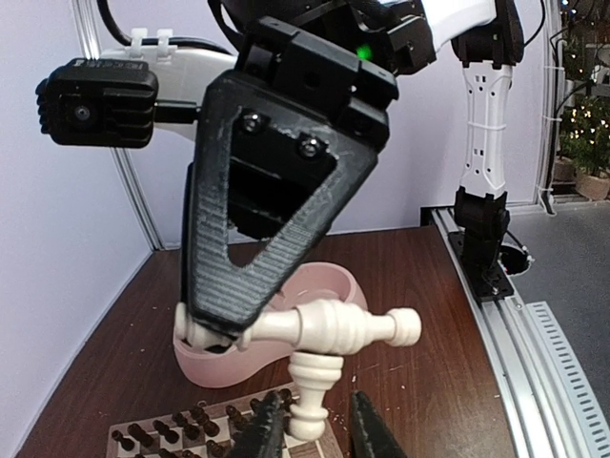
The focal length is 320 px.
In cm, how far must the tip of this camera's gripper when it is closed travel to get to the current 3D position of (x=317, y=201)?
6.4

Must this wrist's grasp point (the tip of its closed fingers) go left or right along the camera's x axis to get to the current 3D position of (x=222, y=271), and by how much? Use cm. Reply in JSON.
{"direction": "left", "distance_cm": 2.4}

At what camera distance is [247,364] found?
1.333ft

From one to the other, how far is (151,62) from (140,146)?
3.8 cm

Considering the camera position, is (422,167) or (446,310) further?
(422,167)

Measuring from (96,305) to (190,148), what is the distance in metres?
0.420

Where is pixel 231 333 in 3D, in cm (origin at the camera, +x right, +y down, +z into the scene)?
(-2.1, 2.4, 7.6)

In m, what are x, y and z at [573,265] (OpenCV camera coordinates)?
(0.475, 0.050, 0.457)

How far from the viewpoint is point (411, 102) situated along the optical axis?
1.973ft

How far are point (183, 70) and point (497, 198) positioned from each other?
0.435 m

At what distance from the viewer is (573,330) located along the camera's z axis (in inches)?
13.75

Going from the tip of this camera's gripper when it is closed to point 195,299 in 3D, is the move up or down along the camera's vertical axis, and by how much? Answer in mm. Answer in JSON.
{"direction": "up", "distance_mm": 38}

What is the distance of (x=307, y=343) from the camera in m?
0.089

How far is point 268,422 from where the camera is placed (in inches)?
2.86

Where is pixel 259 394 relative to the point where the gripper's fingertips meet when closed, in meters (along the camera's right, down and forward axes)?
(-0.068, 0.137, 0.263)

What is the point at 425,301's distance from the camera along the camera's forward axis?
481mm

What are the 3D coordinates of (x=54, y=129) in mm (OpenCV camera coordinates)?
(-113, -47, 103)

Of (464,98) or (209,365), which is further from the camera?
(464,98)

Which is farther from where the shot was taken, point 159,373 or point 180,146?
point 180,146

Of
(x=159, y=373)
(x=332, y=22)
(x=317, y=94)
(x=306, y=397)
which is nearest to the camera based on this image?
(x=306, y=397)

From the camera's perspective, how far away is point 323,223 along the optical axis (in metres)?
0.097

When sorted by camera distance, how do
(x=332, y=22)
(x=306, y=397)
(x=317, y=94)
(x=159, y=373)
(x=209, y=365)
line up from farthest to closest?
(x=159, y=373) → (x=209, y=365) → (x=332, y=22) → (x=317, y=94) → (x=306, y=397)

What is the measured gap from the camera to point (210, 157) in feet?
0.295

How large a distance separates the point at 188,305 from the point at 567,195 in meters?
0.923

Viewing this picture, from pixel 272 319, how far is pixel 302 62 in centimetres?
8.6

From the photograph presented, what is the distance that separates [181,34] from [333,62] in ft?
2.158

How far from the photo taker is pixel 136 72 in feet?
0.344
